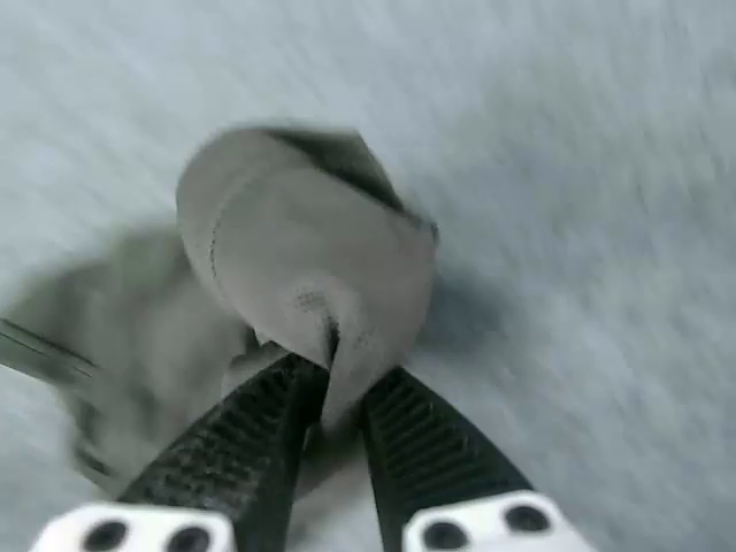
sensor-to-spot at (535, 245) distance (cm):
27
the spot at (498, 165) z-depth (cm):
26
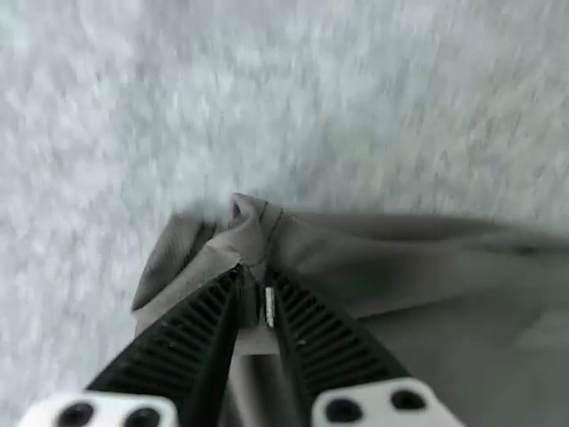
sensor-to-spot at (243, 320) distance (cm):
12
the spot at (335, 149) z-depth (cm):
17
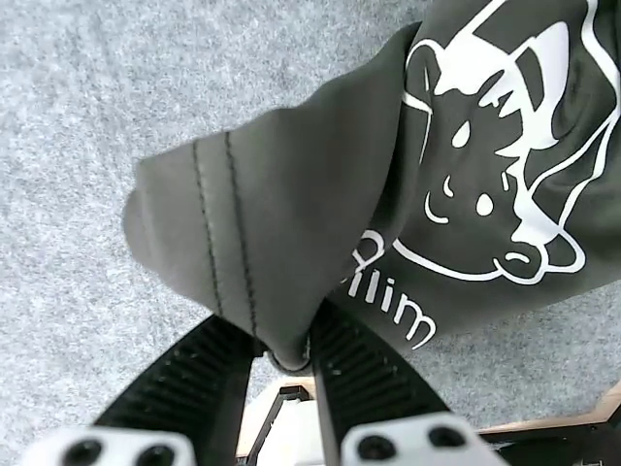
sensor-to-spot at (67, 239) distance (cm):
25
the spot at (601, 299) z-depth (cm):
22
